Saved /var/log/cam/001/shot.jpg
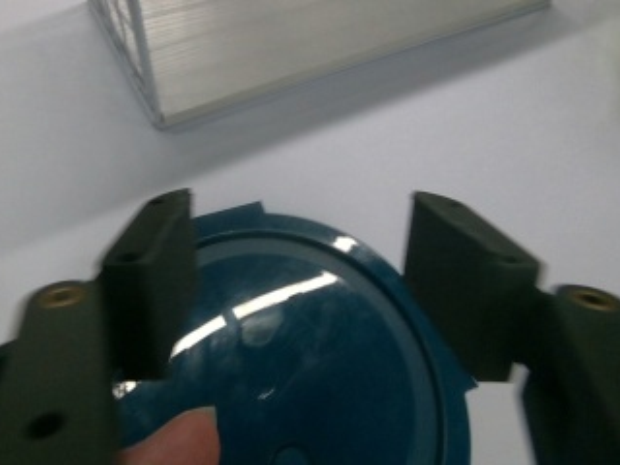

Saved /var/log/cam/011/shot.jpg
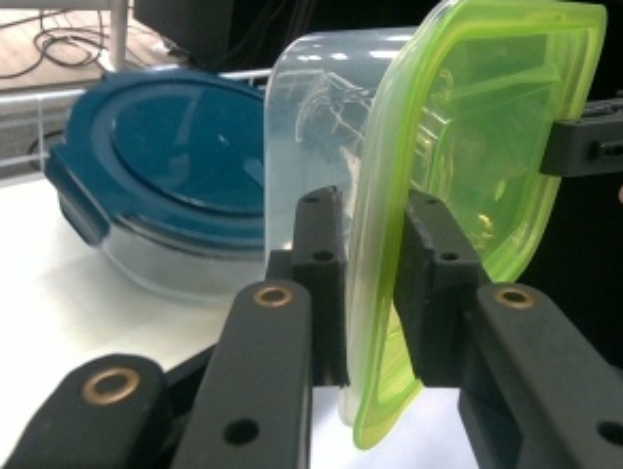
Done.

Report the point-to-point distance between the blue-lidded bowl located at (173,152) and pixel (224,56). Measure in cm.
163.3
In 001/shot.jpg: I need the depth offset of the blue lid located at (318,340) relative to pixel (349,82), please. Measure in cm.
-16.8
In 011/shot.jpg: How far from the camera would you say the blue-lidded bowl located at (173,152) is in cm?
24.1
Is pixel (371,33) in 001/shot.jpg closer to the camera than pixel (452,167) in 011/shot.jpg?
no
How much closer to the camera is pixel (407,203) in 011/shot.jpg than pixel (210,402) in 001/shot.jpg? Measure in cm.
4.7
